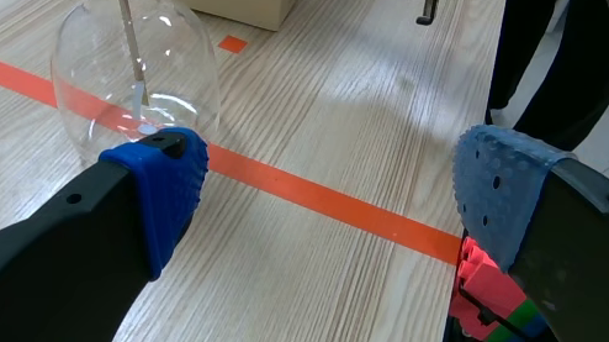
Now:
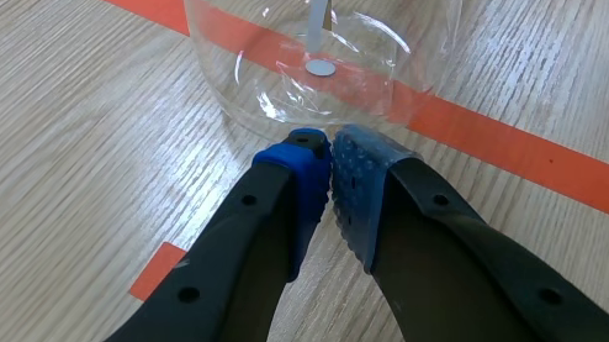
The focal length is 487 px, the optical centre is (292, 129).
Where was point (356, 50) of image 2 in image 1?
[172, 118]
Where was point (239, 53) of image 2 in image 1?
[93, 120]
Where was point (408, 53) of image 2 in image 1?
[203, 120]
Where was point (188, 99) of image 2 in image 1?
[57, 150]
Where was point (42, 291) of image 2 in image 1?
out of view
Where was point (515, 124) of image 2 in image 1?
[260, 159]
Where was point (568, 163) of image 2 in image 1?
[286, 180]
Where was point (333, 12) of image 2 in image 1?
[158, 94]
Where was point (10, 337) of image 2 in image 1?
out of view
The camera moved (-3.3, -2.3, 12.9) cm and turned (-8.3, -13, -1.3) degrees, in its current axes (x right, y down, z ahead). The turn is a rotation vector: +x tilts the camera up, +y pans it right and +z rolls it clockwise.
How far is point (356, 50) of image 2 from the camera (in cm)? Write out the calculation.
In image 1: (172, 118)
Lens distortion: small
Corrected for the turn = (172, 118) rotated by (8.3, 13, 1.3) degrees = (285, 46)
Shift in x = 285 - 356 = -71 px
Pixels from centre = 285 - 292 = -7 px
Depth = (focal length * move right - pixels from centre * move ahead) / shift = (487 * (-3.3) - (-7) * 12.9) / (-71) = (-1607.1 - (-90.3)) / (-71) = -1516.8 / (-71) = 21.4 cm
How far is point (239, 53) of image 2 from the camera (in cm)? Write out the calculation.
In image 1: (93, 120)
Lens distortion: small
Corrected for the turn = (93, 120) rotated by (8.3, 13, 1.3) degrees = (212, 48)
Shift in x = 212 - 239 = -27 px
Pixels from centre = 212 - 292 = -80 px
Depth = (focal length * move right - pixels from centre * move ahead) / shift = (487 * (-3.3) - (-80) * 12.9) / (-27) = (-1607.1 - (-1032)) / (-27) = -575.1 / (-27) = 21.3 cm
